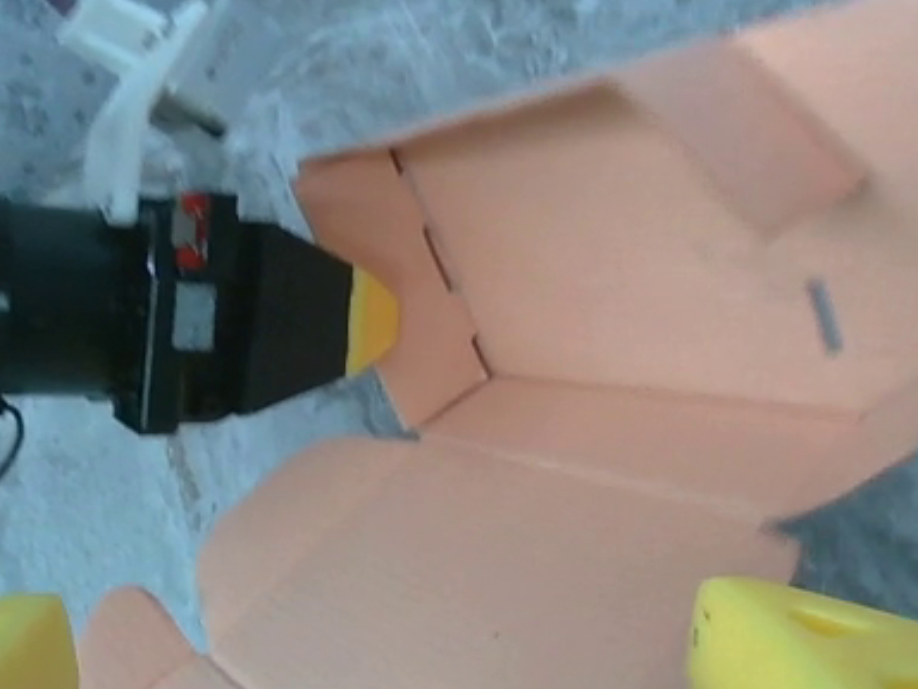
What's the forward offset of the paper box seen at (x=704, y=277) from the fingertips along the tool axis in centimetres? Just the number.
14.3
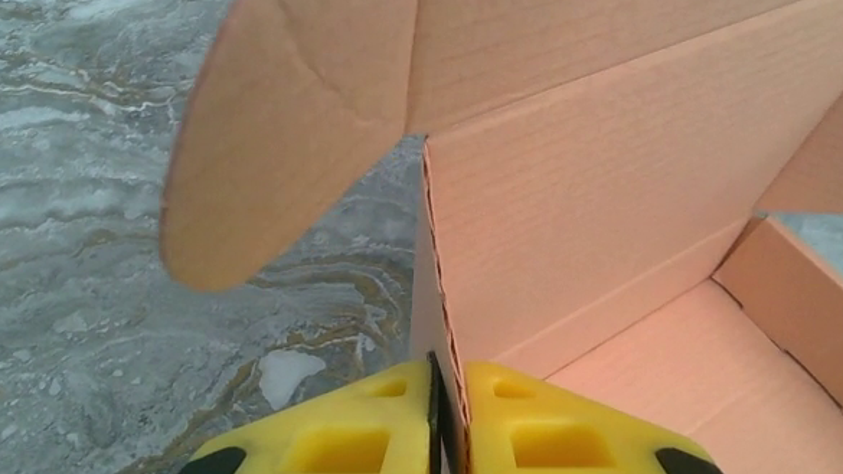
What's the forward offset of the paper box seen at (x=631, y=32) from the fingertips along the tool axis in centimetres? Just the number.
1.5
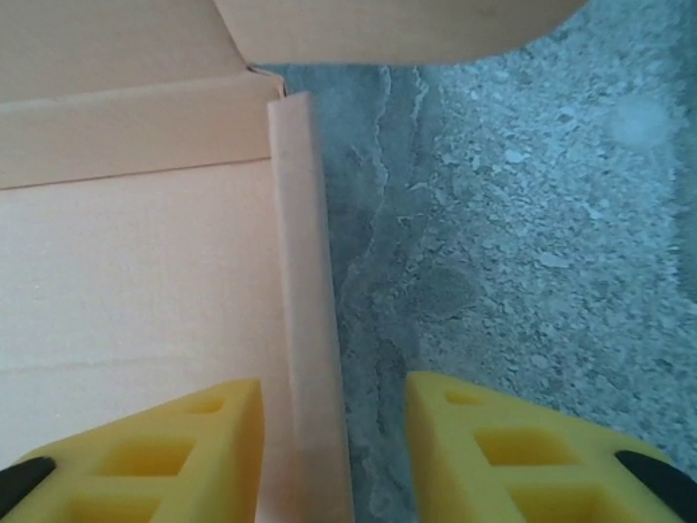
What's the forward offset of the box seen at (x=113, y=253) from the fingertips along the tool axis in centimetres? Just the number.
2.9
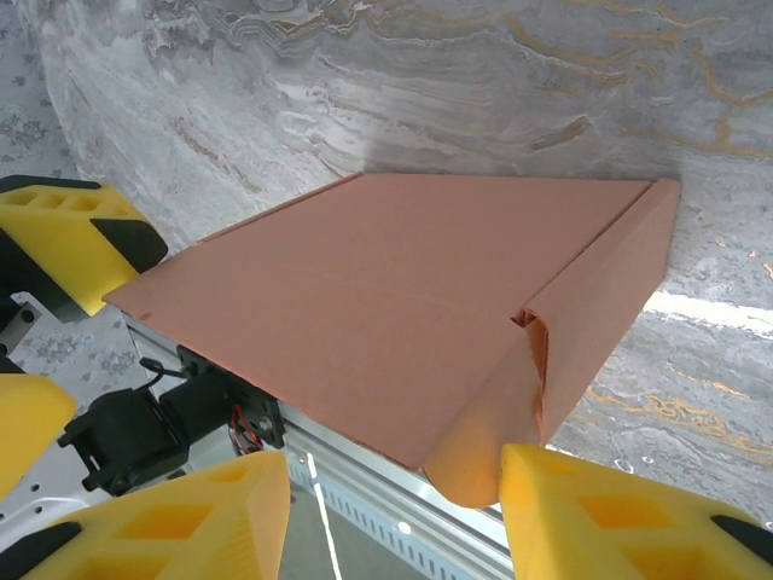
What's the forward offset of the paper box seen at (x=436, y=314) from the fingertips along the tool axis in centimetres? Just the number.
3.0
